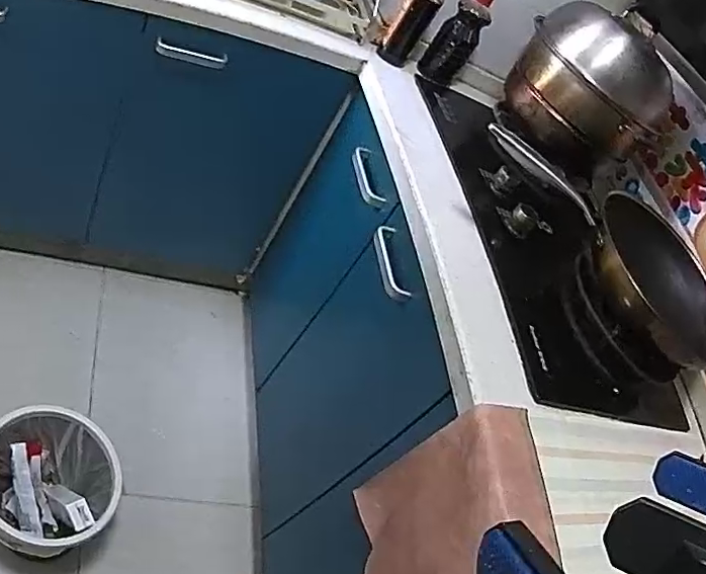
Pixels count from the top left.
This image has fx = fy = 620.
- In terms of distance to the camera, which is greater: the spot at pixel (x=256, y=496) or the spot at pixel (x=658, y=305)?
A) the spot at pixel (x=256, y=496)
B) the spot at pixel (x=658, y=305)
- A
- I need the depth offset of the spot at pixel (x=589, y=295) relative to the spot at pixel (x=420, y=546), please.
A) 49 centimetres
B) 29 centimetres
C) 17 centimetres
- C
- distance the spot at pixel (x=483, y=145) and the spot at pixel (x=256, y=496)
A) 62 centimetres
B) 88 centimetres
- B
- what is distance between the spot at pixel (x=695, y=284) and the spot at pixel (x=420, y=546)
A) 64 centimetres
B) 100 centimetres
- A
